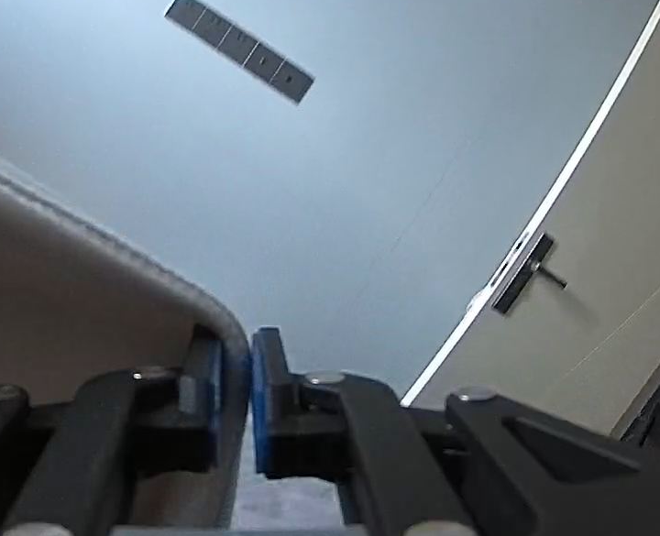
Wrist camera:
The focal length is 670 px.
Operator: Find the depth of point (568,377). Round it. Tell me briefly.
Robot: Along the camera's viewing axis, point (568,377) is 213 centimetres out.
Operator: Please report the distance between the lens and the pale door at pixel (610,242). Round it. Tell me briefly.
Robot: Measured from the camera, the pale door at pixel (610,242) is 202 centimetres away.
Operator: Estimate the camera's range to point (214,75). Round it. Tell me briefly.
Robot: In camera coordinates, point (214,75) has a depth of 183 centimetres.
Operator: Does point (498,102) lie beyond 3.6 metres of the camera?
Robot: no
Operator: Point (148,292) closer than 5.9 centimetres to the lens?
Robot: no
